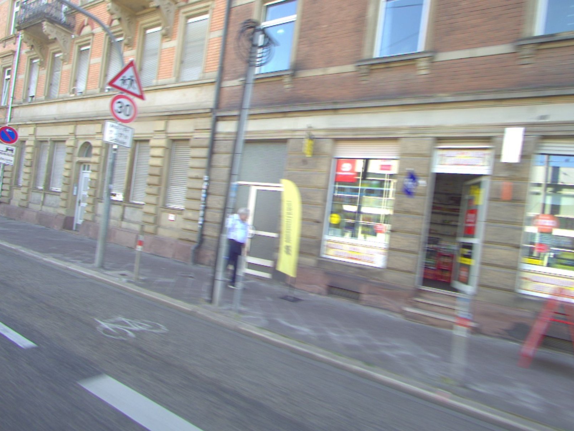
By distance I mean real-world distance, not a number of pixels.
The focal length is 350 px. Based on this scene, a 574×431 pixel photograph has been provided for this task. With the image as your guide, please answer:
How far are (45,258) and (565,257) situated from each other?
1045 cm

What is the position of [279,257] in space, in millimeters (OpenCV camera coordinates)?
(-171, 948, 8266)

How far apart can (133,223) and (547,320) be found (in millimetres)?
10917

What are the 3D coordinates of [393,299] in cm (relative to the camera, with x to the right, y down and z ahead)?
(205, 154, 669)

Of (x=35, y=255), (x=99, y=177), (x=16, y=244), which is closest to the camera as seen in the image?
(x=35, y=255)

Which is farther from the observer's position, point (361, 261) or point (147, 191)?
point (147, 191)

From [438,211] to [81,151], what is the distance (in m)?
13.0

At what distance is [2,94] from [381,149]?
1991 centimetres

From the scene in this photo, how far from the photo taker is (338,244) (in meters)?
7.81

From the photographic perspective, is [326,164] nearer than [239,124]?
No

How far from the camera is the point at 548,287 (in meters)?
5.69

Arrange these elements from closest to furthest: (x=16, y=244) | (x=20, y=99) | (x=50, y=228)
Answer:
(x=16, y=244) → (x=50, y=228) → (x=20, y=99)

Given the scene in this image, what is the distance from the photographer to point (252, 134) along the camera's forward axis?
29.6ft

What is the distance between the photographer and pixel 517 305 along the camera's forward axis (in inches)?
222

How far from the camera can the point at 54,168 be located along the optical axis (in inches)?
590

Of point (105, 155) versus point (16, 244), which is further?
point (105, 155)

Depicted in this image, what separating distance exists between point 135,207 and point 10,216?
859 cm

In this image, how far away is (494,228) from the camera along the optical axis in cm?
591

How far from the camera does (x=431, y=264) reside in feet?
27.7

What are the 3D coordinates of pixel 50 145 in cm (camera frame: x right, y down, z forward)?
(-968, -276, 1496)

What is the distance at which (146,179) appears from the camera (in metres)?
11.2

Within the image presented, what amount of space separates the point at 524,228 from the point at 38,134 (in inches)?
702

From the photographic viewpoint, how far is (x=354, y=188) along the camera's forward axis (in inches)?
350
